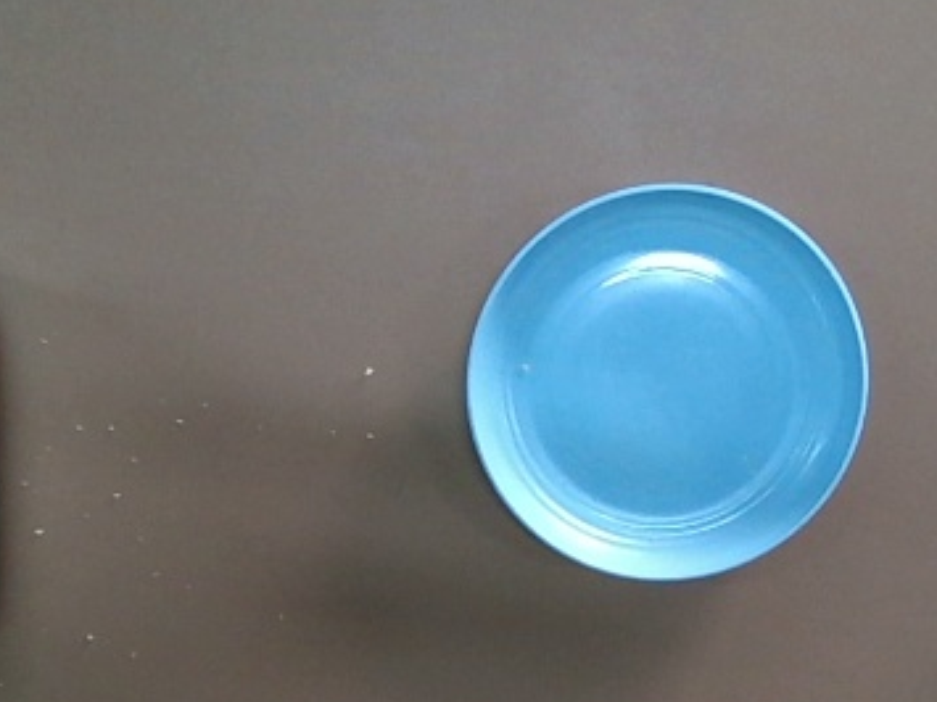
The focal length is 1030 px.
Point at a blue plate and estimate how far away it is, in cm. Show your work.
Pixel: (666, 349)
Edges: (468, 382), (867, 382)
Span in pixels = 867 - 468 = 399 px
Real span: about 19.7 cm
Distance from the camera = focal length * real span / span in pixels = 1030 * 19.7 / 399 = 50.9 cm
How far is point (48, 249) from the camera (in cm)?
52.0
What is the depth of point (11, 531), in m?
0.550
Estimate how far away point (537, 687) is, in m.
0.566
